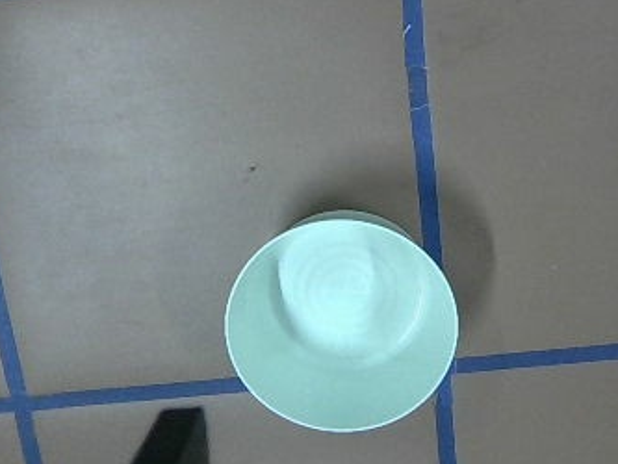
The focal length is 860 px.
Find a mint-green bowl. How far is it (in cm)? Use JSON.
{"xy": [342, 320], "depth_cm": 48.6}
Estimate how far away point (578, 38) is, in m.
0.450
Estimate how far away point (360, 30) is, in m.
0.448
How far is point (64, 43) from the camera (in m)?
0.448
